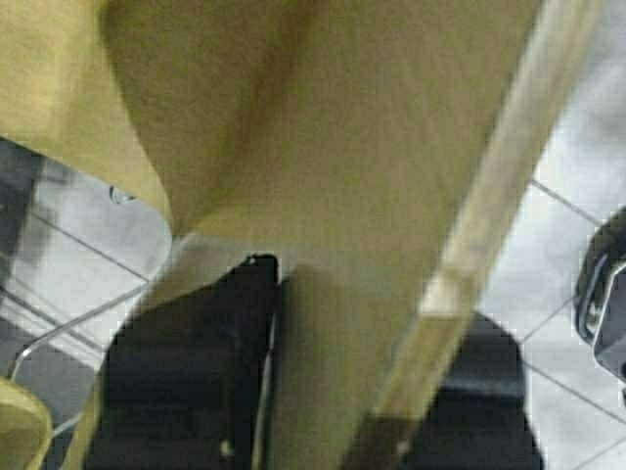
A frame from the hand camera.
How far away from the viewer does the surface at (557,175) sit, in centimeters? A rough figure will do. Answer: The depth is 90 centimeters.
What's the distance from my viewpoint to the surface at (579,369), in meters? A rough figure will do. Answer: 1.07 meters or so.
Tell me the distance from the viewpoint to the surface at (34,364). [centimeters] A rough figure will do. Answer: Depth: 128 centimeters.
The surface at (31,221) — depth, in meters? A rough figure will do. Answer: Maybe 1.07 meters.
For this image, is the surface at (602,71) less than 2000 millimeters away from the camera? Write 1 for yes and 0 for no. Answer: 1
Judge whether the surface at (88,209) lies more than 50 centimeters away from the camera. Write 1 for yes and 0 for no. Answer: 1
